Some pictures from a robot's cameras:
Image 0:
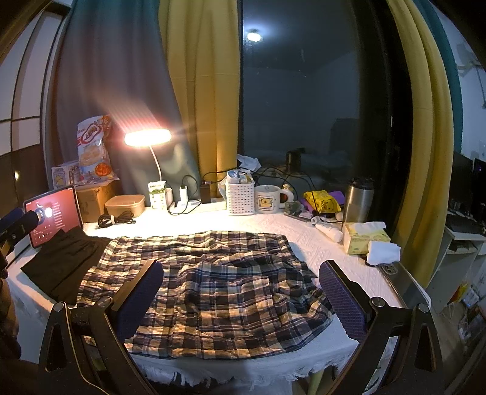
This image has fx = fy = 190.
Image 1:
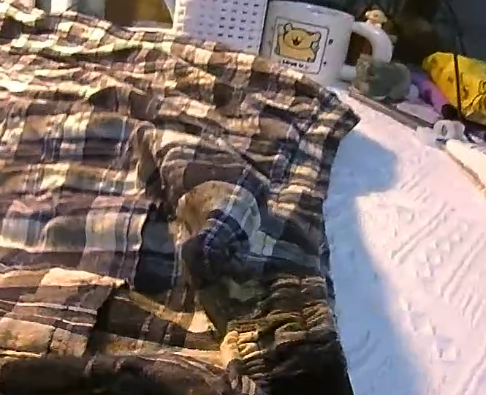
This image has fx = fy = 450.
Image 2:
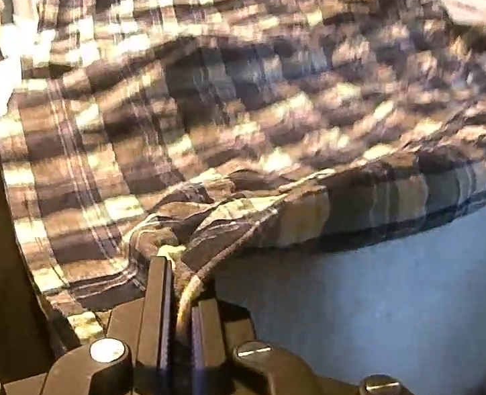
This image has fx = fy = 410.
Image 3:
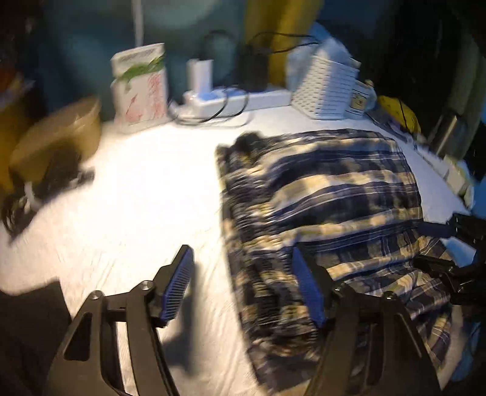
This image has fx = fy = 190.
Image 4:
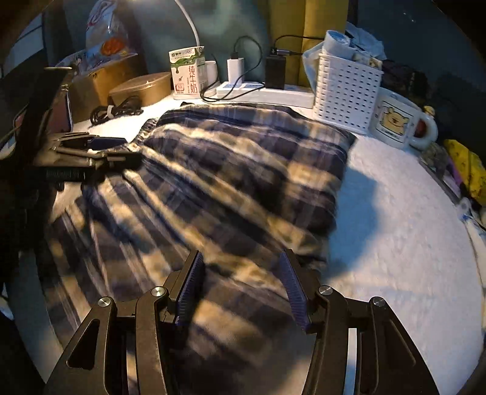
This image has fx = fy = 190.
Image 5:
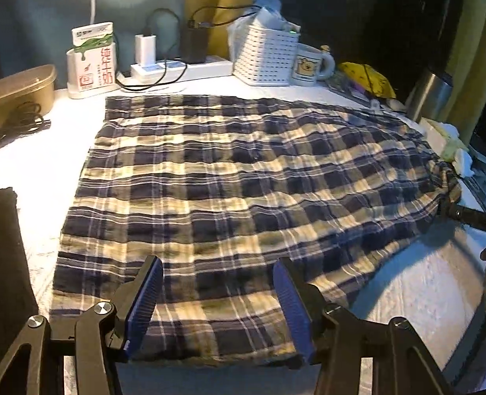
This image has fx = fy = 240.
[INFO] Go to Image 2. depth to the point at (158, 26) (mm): 424
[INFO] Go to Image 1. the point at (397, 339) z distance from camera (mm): 180
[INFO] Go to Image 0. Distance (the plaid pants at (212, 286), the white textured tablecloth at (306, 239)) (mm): 305
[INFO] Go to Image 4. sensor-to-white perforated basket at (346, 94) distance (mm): 207
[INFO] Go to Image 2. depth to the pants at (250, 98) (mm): 287
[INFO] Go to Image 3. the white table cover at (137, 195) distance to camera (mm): 159
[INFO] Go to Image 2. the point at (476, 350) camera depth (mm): 164
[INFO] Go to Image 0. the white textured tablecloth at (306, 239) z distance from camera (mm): 499
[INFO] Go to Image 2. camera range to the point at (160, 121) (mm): 257
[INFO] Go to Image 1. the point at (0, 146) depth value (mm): 247
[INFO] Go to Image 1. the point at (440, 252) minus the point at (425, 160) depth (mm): -107
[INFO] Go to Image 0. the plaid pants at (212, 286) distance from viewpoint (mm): 315
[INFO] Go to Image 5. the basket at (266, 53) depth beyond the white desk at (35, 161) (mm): 184
